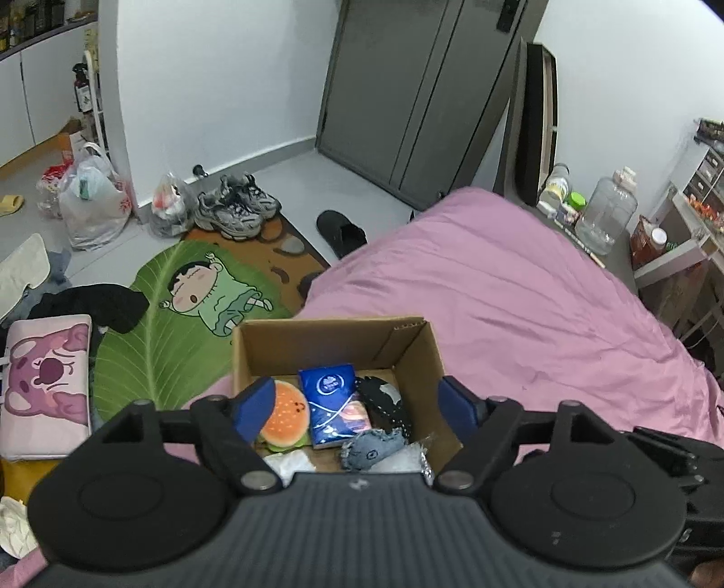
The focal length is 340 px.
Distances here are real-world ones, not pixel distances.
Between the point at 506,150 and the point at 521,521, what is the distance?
755 mm

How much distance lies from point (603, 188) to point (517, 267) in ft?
1.31

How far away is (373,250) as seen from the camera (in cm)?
48.8

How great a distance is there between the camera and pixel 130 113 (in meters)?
0.71

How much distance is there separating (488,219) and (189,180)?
102.9 cm

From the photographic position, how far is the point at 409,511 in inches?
2.02

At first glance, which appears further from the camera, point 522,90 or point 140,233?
point 140,233

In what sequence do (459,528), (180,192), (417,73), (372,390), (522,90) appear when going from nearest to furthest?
(459,528) → (372,390) → (522,90) → (180,192) → (417,73)

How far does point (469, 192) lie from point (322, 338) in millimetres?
498

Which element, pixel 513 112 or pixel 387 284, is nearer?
pixel 387 284

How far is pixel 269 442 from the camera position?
0.816 feet

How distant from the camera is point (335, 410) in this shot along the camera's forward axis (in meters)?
0.28

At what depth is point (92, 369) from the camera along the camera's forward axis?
0.65m

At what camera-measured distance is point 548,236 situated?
22.30 inches

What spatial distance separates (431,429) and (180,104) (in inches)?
44.62

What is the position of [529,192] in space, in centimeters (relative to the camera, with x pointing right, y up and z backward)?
(41.7, 27.0, -72.0)

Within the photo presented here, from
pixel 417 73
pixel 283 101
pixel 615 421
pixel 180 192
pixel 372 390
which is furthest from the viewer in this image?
pixel 283 101

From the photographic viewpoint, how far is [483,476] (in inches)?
2.39

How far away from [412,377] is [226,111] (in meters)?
1.16

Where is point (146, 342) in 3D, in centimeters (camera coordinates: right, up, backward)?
(-55.0, -10.3, -75.0)

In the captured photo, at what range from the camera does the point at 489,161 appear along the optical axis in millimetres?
1081

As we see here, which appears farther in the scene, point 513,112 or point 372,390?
point 513,112

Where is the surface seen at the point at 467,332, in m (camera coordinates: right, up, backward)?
(0.133, -0.036, -0.397)
